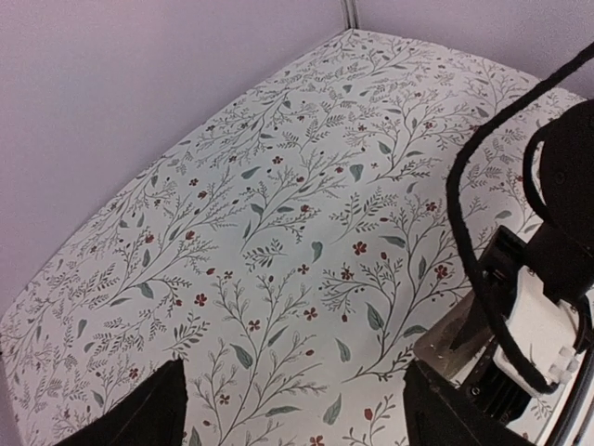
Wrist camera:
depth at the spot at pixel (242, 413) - 27.1 centimeters.
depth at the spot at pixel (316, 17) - 69.0 centimeters.
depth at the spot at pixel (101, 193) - 52.6 centimeters.
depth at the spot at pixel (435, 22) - 61.1 centimeters.
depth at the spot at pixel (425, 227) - 34.8 centimeters.
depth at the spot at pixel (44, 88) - 36.5 centimeters.
